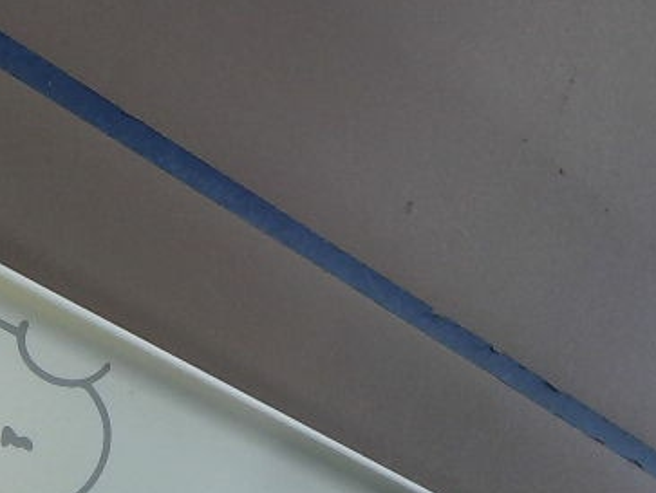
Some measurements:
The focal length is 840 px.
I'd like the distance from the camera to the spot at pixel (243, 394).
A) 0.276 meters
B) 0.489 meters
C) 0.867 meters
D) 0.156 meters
A
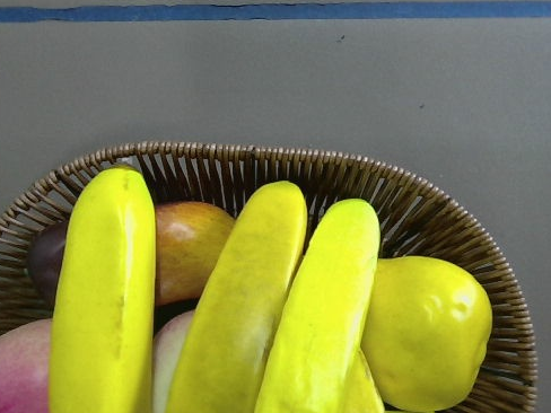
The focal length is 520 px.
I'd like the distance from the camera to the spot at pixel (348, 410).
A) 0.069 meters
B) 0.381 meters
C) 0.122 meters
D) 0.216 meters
D
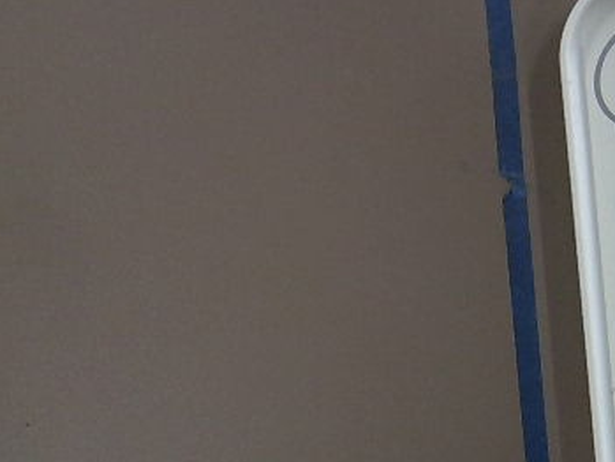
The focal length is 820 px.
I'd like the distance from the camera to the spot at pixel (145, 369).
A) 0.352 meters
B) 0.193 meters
A
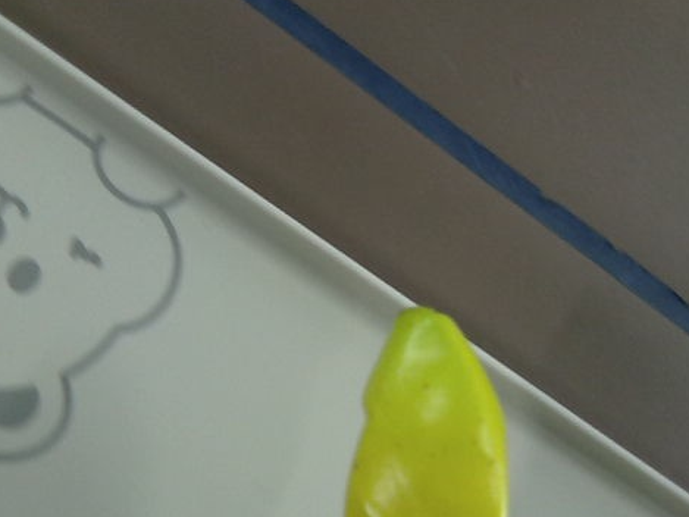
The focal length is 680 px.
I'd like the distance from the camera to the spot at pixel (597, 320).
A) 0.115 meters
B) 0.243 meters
B
